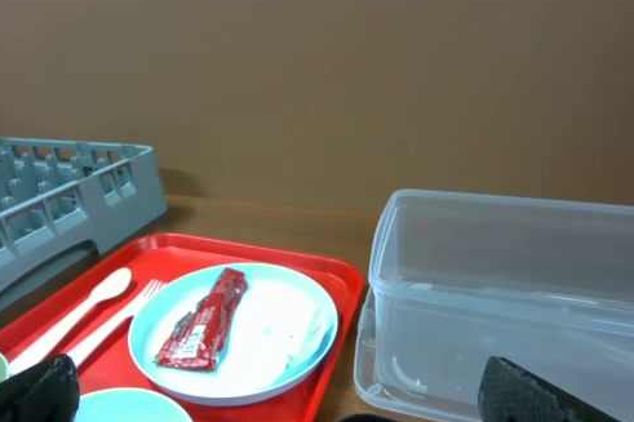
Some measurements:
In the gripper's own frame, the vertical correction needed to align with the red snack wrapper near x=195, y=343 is 17.3 centimeters down.
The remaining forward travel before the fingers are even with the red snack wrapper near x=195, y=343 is 21.1 centimeters.
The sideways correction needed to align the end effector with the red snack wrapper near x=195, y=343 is 7.3 centimeters left.
